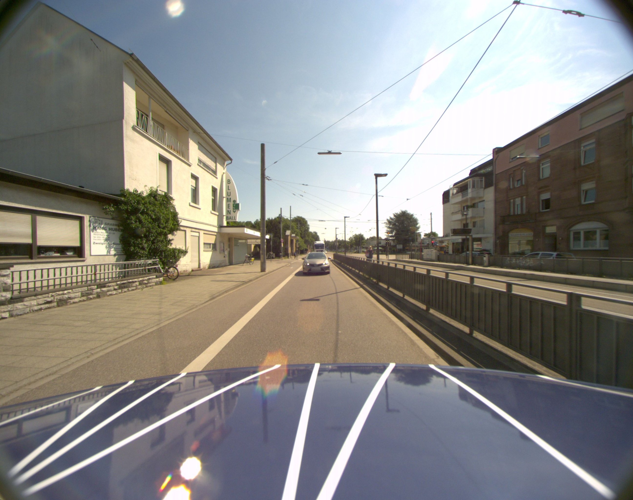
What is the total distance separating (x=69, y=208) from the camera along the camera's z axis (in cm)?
766

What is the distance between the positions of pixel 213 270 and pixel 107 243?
8256 mm

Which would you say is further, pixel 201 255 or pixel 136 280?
pixel 201 255

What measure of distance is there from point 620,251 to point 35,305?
32381 mm

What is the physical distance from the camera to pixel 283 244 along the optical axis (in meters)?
39.6

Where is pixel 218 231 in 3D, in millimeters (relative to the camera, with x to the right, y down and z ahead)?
(-8270, -1765, 18579)

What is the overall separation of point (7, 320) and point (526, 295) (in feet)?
49.6

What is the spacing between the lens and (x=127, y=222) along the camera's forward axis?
369 inches

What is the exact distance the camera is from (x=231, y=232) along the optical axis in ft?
61.0

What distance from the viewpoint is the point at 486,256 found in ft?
57.9

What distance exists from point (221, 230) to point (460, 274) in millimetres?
19026

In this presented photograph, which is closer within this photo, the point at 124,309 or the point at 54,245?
the point at 124,309

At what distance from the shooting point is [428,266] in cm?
2306

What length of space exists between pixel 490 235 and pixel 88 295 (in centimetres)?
3814

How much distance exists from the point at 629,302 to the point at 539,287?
2.79m

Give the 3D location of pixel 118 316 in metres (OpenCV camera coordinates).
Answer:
(-5.02, 1.62, 5.61)

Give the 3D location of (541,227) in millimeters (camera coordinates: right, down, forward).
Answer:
(23461, -2589, 23329)

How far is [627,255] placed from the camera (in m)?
16.8

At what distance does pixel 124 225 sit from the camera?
913 cm

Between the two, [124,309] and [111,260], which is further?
[111,260]

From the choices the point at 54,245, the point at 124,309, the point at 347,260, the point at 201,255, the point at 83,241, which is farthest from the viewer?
the point at 347,260

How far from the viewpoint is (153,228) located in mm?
10659

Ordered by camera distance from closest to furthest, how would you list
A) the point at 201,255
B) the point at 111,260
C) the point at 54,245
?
the point at 54,245
the point at 111,260
the point at 201,255
